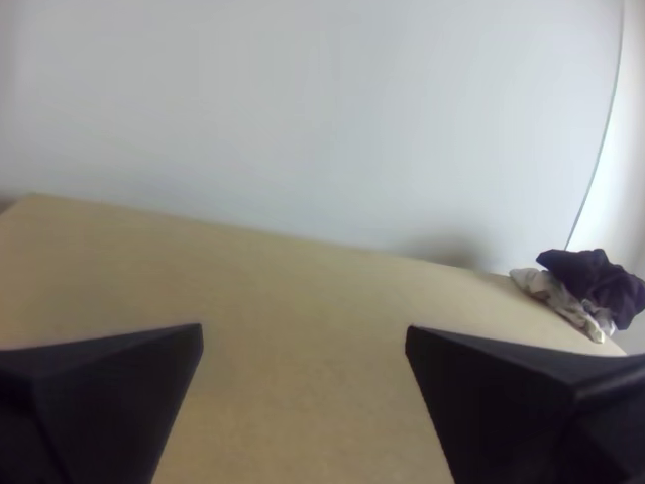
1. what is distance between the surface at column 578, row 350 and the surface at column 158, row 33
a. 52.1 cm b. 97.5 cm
b. 97.5 cm
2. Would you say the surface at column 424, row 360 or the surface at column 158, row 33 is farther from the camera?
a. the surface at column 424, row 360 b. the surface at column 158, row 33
b. the surface at column 158, row 33
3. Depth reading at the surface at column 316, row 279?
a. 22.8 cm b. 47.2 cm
b. 47.2 cm
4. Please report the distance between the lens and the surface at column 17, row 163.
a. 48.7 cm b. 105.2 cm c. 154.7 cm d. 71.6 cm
a. 48.7 cm
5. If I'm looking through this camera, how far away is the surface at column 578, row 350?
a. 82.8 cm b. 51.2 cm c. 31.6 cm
b. 51.2 cm
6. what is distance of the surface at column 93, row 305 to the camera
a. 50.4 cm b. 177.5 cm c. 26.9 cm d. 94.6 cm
c. 26.9 cm
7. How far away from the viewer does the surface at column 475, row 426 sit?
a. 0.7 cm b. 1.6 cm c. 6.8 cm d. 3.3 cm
c. 6.8 cm
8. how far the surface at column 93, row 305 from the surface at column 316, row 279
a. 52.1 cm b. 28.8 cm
b. 28.8 cm
